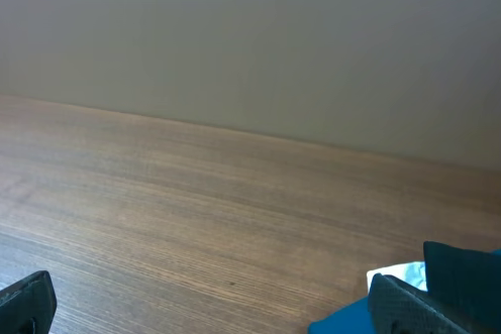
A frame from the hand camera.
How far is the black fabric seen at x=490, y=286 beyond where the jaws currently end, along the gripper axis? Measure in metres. 0.141 metres from the fingertips.
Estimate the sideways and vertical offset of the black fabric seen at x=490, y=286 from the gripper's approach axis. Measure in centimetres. Move 23.1 centimetres to the right and 13.5 centimetres down.
